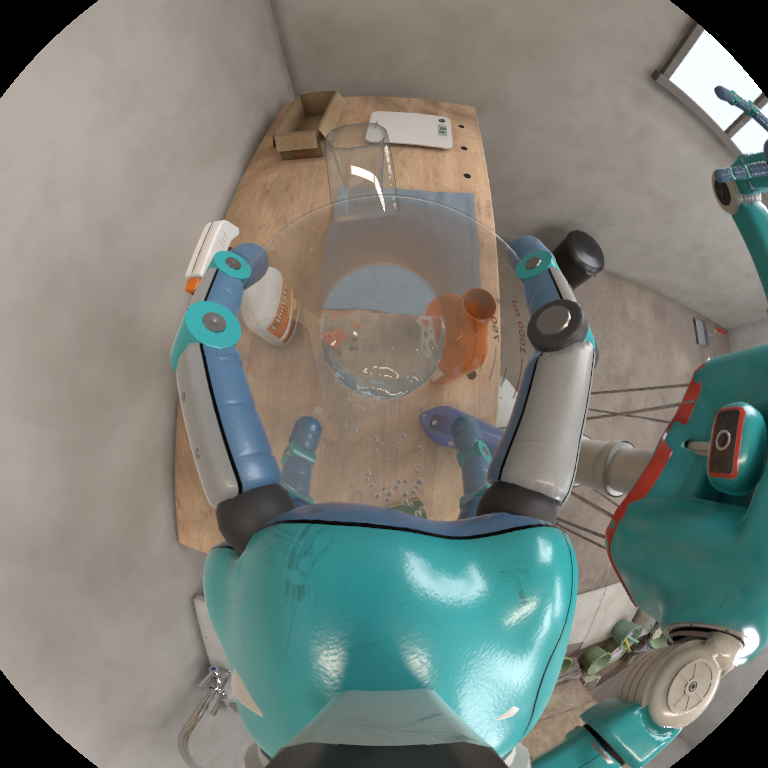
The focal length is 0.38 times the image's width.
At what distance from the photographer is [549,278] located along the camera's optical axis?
6.5 cm

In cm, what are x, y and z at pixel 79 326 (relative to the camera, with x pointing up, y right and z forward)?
(7.8, -41.5, 22.9)

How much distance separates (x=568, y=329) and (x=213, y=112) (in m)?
0.76

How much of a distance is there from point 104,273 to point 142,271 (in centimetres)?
8.5

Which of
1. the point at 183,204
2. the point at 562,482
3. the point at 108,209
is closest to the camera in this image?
the point at 562,482

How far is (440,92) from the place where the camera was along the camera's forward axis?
1.989 feet

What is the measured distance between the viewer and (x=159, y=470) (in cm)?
42.3

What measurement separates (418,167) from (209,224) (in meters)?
0.53

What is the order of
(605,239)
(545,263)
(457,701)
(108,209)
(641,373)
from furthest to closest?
(641,373)
(605,239)
(108,209)
(545,263)
(457,701)

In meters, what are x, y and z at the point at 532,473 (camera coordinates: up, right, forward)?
(-0.015, 0.025, 0.043)

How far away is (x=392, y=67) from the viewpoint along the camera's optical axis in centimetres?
52.0

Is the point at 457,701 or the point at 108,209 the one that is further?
the point at 108,209

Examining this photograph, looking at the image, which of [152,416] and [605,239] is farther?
[605,239]

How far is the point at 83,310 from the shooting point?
23.2 centimetres

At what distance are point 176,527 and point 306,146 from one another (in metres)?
0.90

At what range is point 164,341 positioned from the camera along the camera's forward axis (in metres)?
0.43

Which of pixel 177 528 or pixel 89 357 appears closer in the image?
pixel 89 357

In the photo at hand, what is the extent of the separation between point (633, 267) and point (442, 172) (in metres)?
1.72

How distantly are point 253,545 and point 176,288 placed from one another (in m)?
0.59

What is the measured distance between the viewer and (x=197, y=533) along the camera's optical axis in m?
0.45

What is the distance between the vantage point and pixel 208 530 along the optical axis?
454 mm

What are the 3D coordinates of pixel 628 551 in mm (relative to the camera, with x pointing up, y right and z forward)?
(-200, 293, 214)

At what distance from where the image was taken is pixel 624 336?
1397 millimetres
